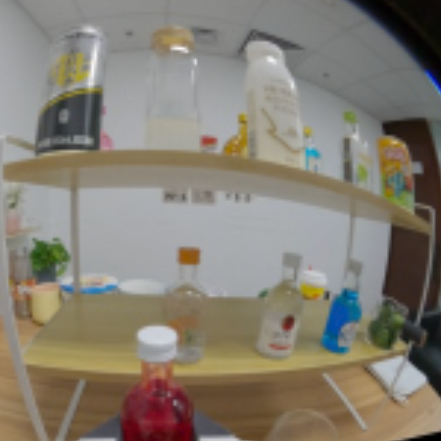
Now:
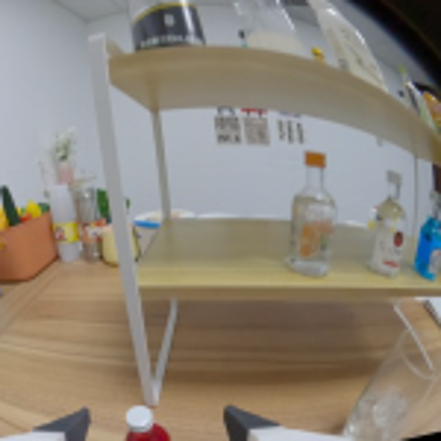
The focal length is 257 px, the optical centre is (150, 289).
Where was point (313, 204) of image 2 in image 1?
[180, 300]
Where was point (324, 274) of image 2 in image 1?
[197, 361]
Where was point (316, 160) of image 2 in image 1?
[190, 256]
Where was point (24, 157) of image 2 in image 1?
out of view
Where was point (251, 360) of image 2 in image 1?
hidden
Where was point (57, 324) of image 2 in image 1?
out of view
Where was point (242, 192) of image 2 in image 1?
hidden
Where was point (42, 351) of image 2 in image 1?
out of view
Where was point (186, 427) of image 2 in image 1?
out of view
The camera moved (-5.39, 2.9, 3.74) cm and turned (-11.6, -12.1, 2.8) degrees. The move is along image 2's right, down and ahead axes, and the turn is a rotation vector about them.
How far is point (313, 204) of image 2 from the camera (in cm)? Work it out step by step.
In image 1: (180, 300)
Lens distortion: too large to triangulate
Estimated depth ~ 15.1 cm
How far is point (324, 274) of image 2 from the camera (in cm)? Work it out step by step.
In image 1: (197, 361)
Lens distortion: too large to triangulate
Estimated depth ~ 17.4 cm
